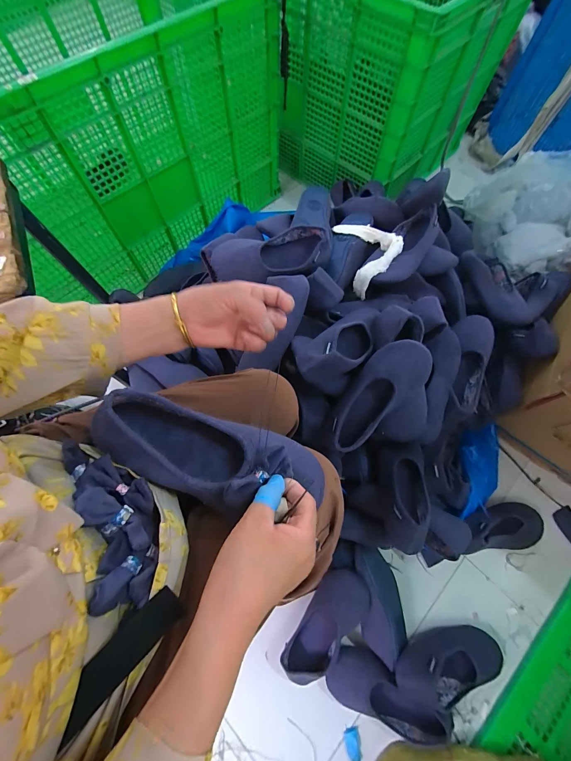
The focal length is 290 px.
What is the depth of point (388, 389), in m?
0.49
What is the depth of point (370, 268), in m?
0.61
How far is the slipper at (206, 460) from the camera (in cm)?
30.0
